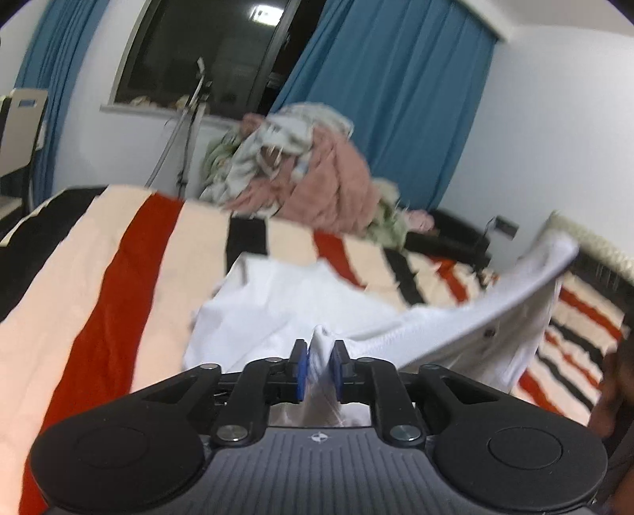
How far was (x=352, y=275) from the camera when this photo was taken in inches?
25.32

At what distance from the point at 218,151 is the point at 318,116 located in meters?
0.517

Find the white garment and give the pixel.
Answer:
(277, 301)

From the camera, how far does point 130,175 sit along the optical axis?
4.504 feet

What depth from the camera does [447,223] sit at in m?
1.901

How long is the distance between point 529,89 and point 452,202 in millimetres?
1085

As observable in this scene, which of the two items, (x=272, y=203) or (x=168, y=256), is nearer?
(x=168, y=256)

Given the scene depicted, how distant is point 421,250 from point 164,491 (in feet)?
4.707

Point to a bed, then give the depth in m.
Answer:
(119, 246), 0.399 m

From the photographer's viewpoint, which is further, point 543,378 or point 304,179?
point 304,179

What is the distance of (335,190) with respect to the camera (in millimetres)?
1210

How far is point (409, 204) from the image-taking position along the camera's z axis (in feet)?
6.798

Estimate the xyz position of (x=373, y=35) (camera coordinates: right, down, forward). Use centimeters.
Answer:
(32.6, -148.0, 134.6)

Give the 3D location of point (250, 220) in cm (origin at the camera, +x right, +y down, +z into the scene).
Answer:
(-16.4, -13.1, 67.3)

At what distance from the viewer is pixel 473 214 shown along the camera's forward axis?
5.977 feet

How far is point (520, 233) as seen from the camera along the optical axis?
1.458m

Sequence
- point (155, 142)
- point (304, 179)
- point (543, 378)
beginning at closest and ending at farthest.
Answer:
point (543, 378) → point (304, 179) → point (155, 142)

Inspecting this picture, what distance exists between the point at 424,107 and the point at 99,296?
2.076 m

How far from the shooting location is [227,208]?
1191 mm
